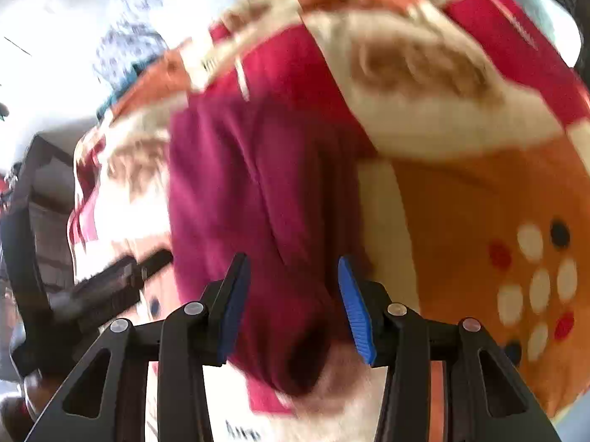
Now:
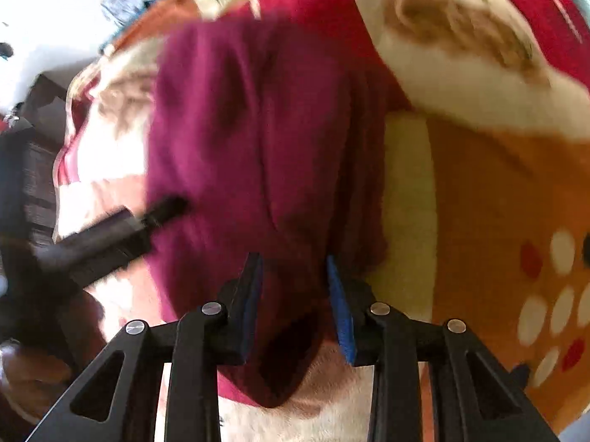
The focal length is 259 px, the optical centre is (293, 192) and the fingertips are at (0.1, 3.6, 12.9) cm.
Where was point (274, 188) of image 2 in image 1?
[275, 232]
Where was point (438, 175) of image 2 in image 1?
[406, 204]
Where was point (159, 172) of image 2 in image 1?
[182, 231]
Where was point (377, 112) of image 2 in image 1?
[347, 166]
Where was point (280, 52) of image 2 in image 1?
[265, 126]
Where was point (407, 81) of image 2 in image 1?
[374, 129]
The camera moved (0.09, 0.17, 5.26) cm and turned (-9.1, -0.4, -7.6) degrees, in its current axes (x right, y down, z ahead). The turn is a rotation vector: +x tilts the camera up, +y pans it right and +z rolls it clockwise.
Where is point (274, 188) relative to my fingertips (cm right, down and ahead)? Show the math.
Same point in image 1: (275, 232)
Lens distortion: small
With the camera's turn undone = (275, 232) rotated by (9.1, 0.4, 7.6) degrees = (275, 188)
Shift in x = 275 - 274 = 1 px, too small to triangulate
Estimated depth ~ 14.0 cm
Right of the camera = (x - centre x) * depth / focal length = (274 - 293) * 14.0 / 259 = -1.0 cm
Down from the camera = (y - centre y) * depth / focal length = (188 - 192) * 14.0 / 259 = -0.2 cm
Offset = (right, down, depth) - fingertips = (-1.0, -0.2, 14.0) - (0.1, 3.6, 12.9) = (-1.1, -3.8, 1.1) cm
If I closed now, would that point be between the fingertips? no
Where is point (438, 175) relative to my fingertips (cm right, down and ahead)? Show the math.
Same point in image 1: (406, 204)
Lens distortion: too large to triangulate
Estimated depth ~ 15.8 cm
Right of the camera ~ 10.0 cm
Down from the camera ~ -1.2 cm
Offset = (right, down, depth) - fingertips = (10.0, -1.2, 15.8) - (0.1, 3.6, 12.9) = (9.9, -4.8, 2.9) cm
If I closed now, would that point be between the fingertips? no
